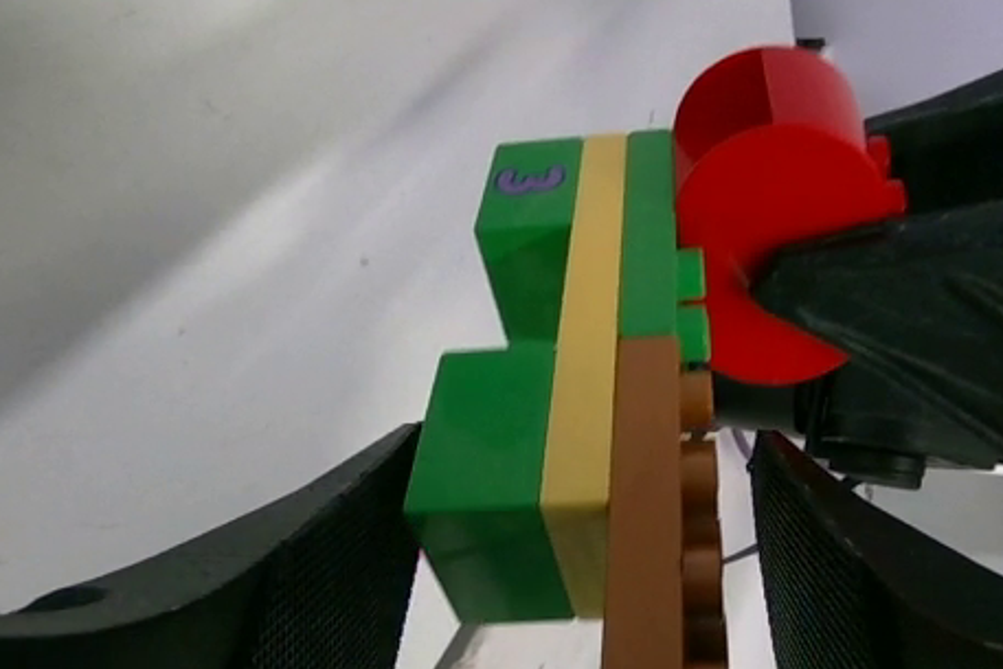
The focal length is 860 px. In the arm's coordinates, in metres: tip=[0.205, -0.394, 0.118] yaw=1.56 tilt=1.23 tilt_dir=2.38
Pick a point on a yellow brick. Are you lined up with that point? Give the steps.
Yellow brick: at (582, 400)
Going straight down, the gripper lands at: (181, 386)
Error right in the picture ≈ -0.021 m, after correcting for the viewing angle (in raw pixels, the point is right of the landing spot)
Error up in the picture ≈ 0.012 m
Picture right, in the arm's axes = (cos(yaw), sin(yaw)) = (cos(1.56), sin(1.56)) = (0.011, 1.000)
Picture up, in the arm's axes = (-sin(yaw), cos(yaw)) = (-1.000, 0.011)
Move = error right × picture right + error up × picture up = -0.021 × (0.011, 1.000) + 0.012 × (-1.000, 0.011) = (-0.012, -0.021) m
Goal = tip + move = (0.205, -0.394) + (-0.012, -0.021) = (0.193, -0.415) m
Distance to move = √((-0.012)² + (-0.021)²) = 0.024 m
Lined up (within 0.02 m)? 0.024 ≥ 0.02, so no
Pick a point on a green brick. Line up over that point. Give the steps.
Green brick: at (475, 488)
Going straight down, the gripper lands at: (181, 386)
Error right in the picture ≈ -0.036 m, after correcting for the viewing angle (in raw pixels, the point is right of the landing spot)
Error up in the picture ≈ 0.002 m
Picture right, in the arm's axes = (cos(yaw), sin(yaw)) = (cos(1.56), sin(1.56)) = (0.011, 1.000)
Picture up, in the arm's axes = (-sin(yaw), cos(yaw)) = (-1.000, 0.011)
Move = error right × picture right + error up × picture up = -0.036 × (0.011, 1.000) + 0.002 × (-1.000, 0.011) = (-0.002, -0.036) m
Goal = tip + move = (0.205, -0.394) + (-0.002, -0.036) = (0.203, -0.430) m
Distance to move = √((-0.002)² + (-0.036)²) = 0.036 m
Lined up before the move (within 0.02 m)? 0.036 ≥ 0.02, so no
